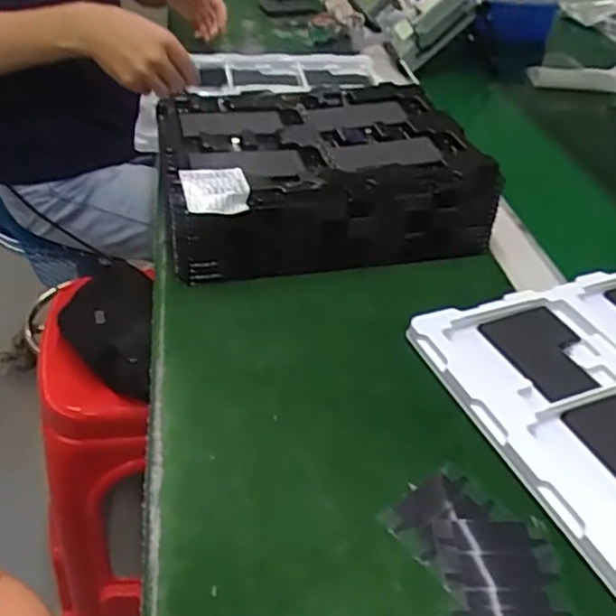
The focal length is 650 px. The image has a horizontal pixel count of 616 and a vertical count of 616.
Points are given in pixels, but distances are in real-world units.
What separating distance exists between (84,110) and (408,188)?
69.8cm

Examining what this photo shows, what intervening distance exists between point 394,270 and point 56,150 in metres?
0.698

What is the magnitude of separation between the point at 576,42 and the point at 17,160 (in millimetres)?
1051

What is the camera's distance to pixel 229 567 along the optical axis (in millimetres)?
350

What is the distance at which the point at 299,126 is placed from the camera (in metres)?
0.631

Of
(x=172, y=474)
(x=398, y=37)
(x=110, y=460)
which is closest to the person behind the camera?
(x=172, y=474)

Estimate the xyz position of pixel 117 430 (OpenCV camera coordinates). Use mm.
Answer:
(-231, 149, 792)

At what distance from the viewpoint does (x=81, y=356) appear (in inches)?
31.52

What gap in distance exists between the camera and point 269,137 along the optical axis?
60.5cm

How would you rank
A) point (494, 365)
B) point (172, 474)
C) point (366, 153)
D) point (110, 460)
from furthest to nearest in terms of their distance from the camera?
point (110, 460), point (366, 153), point (494, 365), point (172, 474)

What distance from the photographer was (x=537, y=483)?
1.280 ft

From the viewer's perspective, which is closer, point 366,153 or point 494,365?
point 494,365

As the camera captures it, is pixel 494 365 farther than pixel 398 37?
No

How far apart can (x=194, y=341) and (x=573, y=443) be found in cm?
27.2

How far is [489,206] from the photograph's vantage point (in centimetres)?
56.5

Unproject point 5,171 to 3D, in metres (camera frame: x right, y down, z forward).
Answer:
(-0.473, -0.214, 1.021)

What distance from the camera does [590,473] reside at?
397 millimetres

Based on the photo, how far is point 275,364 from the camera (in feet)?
1.560

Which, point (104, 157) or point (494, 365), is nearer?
point (494, 365)

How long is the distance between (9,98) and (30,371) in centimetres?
63.0

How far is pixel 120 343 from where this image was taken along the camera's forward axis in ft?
2.555

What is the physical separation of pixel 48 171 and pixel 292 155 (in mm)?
621

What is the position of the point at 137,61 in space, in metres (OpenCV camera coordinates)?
(-0.171, -0.247, 0.655)
